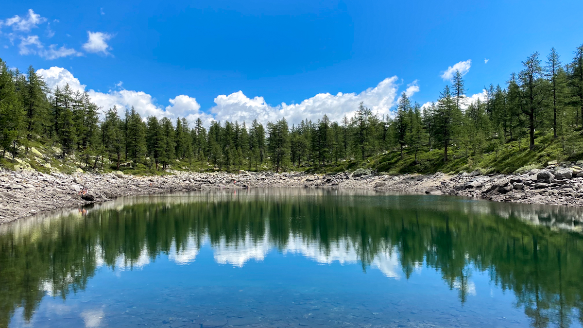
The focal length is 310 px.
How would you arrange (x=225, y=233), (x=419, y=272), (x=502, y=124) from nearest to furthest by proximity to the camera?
(x=419, y=272)
(x=225, y=233)
(x=502, y=124)

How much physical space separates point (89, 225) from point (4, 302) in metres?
17.2

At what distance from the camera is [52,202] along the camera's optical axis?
1428 inches

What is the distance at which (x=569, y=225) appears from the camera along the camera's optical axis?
2344 cm

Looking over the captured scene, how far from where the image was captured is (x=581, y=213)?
27797mm

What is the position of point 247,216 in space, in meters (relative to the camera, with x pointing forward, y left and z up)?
(34.59, 4.94, -5.95)

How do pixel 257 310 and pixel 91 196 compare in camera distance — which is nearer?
pixel 257 310

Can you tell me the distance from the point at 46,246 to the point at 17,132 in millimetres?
34610

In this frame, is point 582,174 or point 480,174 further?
point 480,174

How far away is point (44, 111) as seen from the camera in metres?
64.2

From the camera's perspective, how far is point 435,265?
54.6 feet

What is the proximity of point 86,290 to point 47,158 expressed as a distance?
53.8 metres

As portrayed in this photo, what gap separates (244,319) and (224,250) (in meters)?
10.3

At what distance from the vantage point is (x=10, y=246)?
63.4ft

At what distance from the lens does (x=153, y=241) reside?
75.4 feet

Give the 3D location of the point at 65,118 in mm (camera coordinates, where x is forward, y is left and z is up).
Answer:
(68938, 50620, 10222)

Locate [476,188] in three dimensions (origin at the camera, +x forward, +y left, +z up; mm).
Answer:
(47250, -28360, -3801)

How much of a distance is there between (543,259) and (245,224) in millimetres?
22711

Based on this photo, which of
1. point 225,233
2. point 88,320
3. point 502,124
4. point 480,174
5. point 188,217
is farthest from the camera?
point 502,124

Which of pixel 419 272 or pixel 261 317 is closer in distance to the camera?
pixel 261 317

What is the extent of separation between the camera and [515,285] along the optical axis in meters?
13.2

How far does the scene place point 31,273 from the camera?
15.1m

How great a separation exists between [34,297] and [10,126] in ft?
158
